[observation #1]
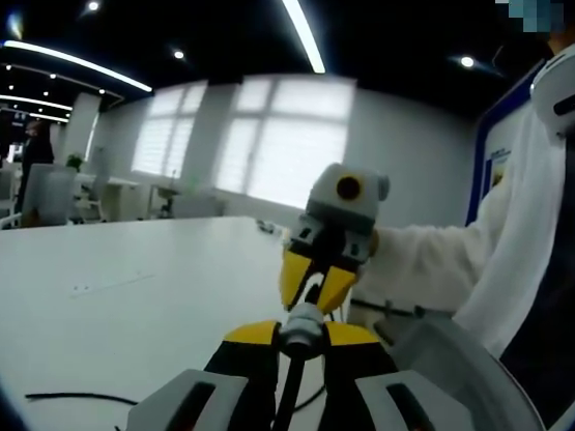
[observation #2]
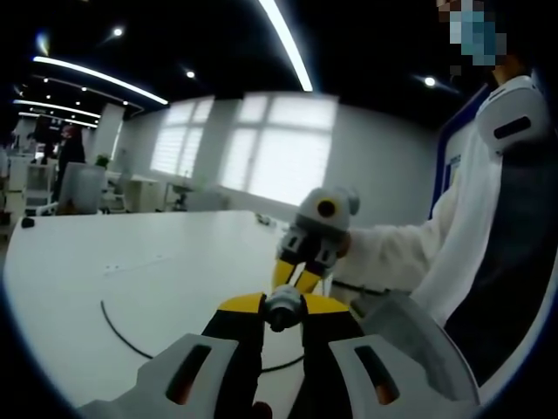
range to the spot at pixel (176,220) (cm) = 106
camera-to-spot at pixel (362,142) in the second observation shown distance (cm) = 219
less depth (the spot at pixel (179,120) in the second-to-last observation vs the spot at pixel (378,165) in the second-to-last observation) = spot at pixel (378,165) in the second-to-last observation
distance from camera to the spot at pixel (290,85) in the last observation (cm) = 243
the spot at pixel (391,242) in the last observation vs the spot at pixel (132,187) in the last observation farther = spot at pixel (132,187) in the last observation
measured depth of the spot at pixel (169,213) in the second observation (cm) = 116
